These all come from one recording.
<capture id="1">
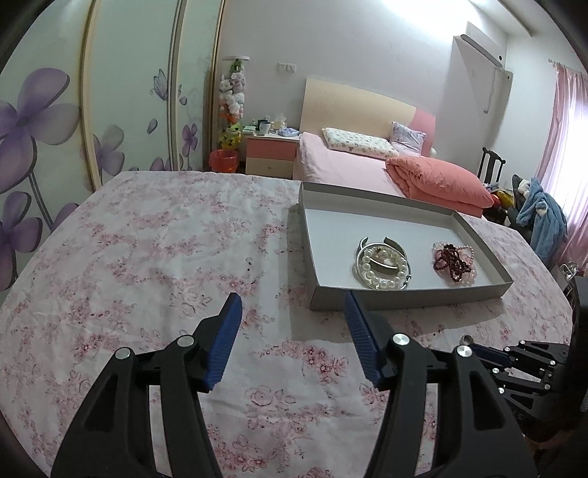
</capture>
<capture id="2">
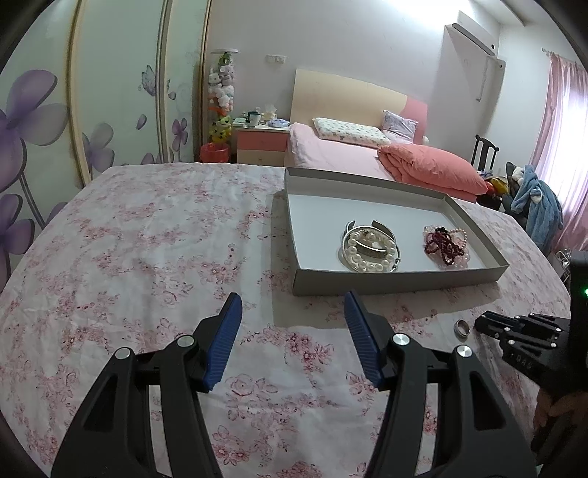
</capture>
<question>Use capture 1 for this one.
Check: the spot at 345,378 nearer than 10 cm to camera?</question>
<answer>no</answer>
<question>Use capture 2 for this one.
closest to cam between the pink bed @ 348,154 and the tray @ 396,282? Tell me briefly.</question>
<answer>Going with the tray.</answer>
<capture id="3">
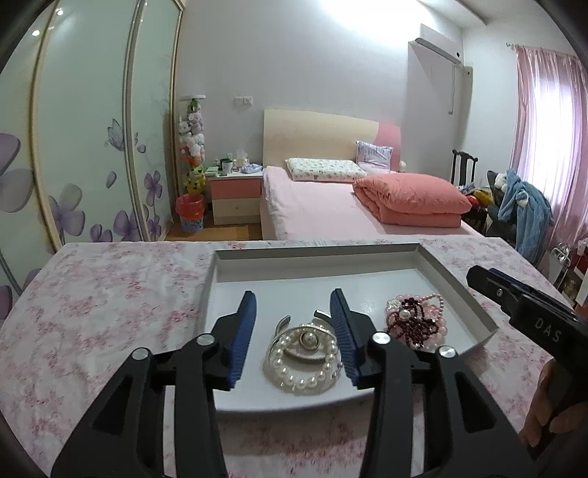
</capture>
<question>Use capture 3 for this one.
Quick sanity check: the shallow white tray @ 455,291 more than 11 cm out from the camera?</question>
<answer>yes</answer>
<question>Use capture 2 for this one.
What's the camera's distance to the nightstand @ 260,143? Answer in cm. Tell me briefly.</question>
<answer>Roughly 183.2 cm from the viewpoint.</answer>
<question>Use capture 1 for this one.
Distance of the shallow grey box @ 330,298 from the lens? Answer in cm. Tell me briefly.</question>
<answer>Around 19.0 cm.</answer>
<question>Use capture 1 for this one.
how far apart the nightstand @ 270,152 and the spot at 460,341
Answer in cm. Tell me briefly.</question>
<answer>Straight line: 194.5 cm.</answer>
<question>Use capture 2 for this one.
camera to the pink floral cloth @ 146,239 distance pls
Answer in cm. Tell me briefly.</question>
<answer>The pink floral cloth @ 146,239 sits about 22.3 cm away.</answer>
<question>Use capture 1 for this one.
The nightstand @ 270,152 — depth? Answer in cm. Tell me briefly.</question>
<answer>About 187.8 cm from the camera.</answer>
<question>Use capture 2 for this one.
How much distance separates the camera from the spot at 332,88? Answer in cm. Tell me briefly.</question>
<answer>Its depth is about 178.9 cm.</answer>
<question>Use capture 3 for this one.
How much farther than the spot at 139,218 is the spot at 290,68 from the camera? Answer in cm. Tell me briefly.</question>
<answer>Just about 41.9 cm.</answer>
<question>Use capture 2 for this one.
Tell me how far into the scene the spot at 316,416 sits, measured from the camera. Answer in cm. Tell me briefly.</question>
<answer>Roughly 11.8 cm from the viewpoint.</answer>
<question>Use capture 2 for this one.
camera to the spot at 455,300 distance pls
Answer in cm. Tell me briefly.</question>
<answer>Depth: 21.1 cm.</answer>
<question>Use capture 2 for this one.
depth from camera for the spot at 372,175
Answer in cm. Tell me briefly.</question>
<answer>Estimated at 127.6 cm.</answer>
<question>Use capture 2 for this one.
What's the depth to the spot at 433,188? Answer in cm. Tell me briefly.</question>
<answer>I'd estimate 116.3 cm.</answer>
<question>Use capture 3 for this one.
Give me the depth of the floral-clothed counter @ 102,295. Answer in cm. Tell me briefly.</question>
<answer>That's 22.7 cm.</answer>
